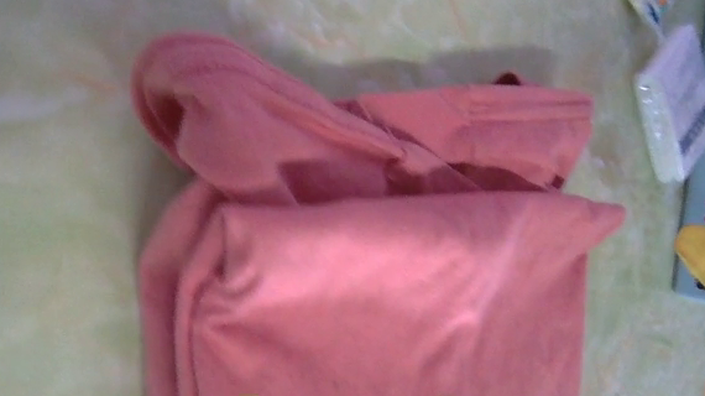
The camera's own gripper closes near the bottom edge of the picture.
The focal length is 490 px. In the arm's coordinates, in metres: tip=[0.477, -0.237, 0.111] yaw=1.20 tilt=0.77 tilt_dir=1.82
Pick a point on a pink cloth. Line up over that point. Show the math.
Pink cloth: at (369, 255)
Going straight down, the gripper lands at: (220, 323)
Gap right in the image ≈ 0.049 m
Gap up in the image ≈ 0.017 m
Image right, in the arm's axes = (cos(yaw), sin(yaw)) = (cos(1.20), sin(1.20)) = (0.362, 0.932)
Image up, in the arm's axes = (-sin(yaw), cos(yaw)) = (-0.932, 0.362)
Move = gap right × image right + gap up × image up = 0.049 × (0.362, 0.932) + 0.017 × (-0.932, 0.362) = (0.002, 0.052) m
New position = tip + move = (0.477, -0.237) + (0.002, 0.052) = (0.479, -0.185) m
Length of the move = √(0.002² + 0.052²) = 0.052 m
Lined up to begin with (within 0.02 m)? 0.052 ≥ 0.02, so no
